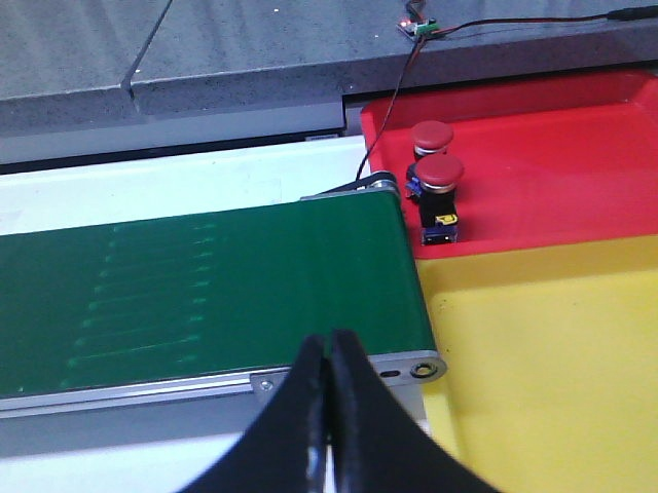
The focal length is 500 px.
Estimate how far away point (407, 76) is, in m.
0.536
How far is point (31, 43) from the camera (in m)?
0.644
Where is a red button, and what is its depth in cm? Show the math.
Pixel: (439, 169)
Opposite edges: (415, 170), (464, 170)
Span in pixels = 464 − 415 = 49 px
True span ≈ 3.7 cm
Distance from the camera = focal length × true span ÷ span in pixels = 500 × 3.7 ÷ 49 = 37.8 cm
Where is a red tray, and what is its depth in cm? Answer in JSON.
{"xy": [558, 151], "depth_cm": 52.6}
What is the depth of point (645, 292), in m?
0.387
